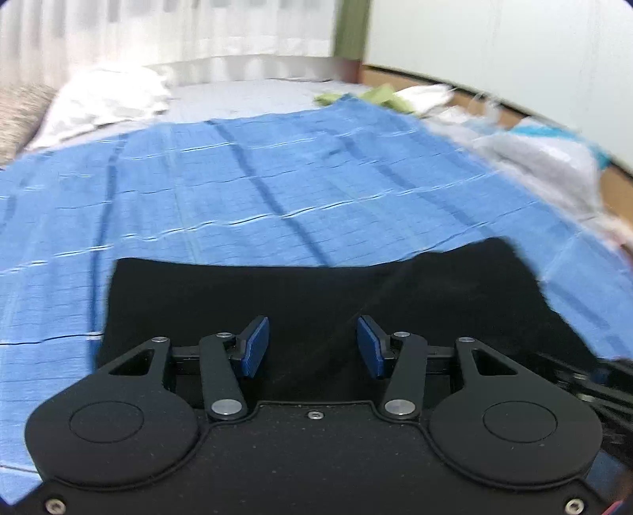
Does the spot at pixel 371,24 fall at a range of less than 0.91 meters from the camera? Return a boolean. False
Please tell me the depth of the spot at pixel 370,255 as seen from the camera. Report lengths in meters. About 0.273 meters
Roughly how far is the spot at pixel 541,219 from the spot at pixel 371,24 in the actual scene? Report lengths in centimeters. About 136.1 centimeters
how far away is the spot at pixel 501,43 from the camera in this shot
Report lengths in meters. About 0.664 meters
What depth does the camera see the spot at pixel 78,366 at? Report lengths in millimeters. About 144 millimeters
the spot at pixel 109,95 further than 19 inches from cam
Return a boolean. True
